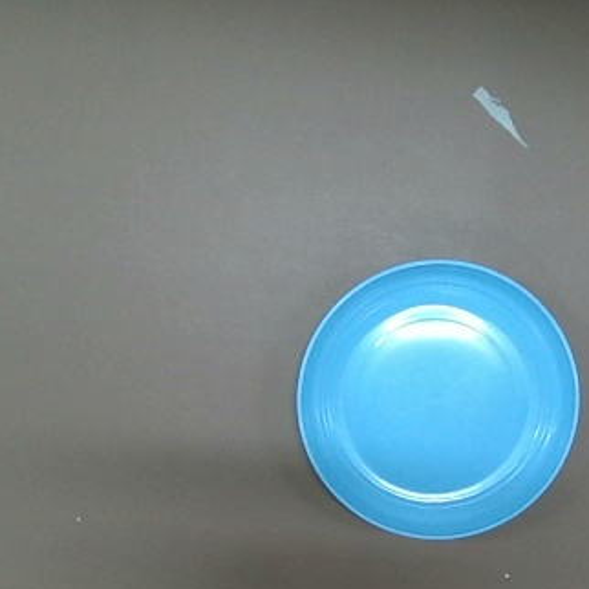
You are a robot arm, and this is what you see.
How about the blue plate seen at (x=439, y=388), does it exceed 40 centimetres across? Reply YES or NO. NO
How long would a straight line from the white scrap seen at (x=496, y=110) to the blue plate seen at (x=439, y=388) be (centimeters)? 20.3
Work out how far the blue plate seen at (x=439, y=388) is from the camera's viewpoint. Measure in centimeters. 51.6
